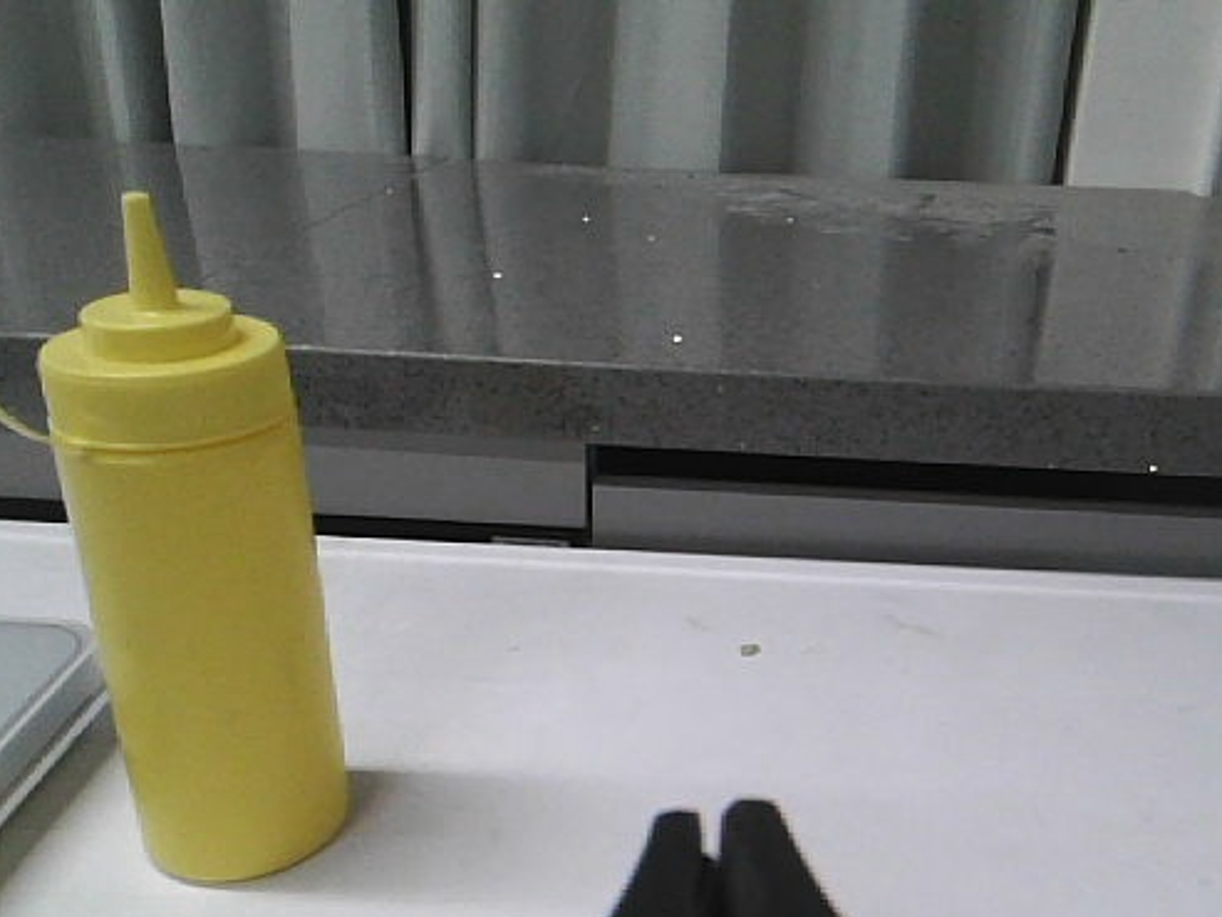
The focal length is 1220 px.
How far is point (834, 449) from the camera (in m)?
0.566
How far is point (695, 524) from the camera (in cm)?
60.8
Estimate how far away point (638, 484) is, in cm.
60.1
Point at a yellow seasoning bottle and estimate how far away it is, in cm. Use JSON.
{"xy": [167, 395], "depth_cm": 30.6}
